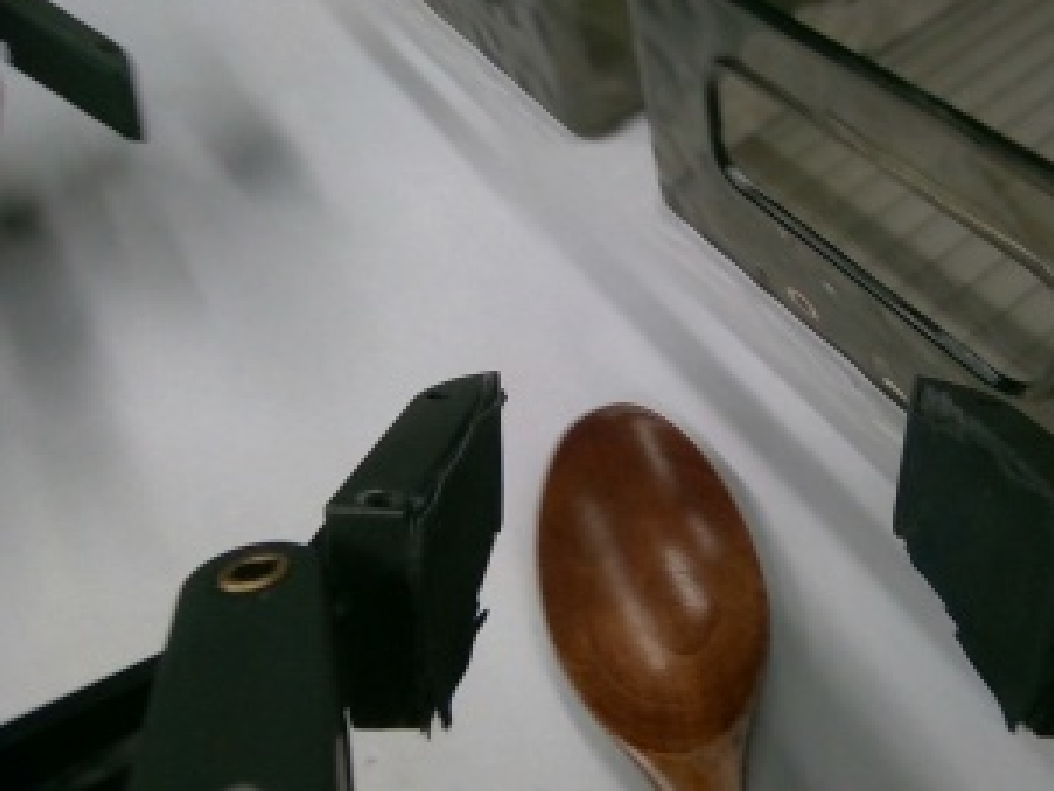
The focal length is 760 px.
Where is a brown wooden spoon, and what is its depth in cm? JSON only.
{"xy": [656, 589], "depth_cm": 13.7}
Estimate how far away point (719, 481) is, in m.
0.146
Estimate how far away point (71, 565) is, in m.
0.181
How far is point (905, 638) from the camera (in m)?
0.140
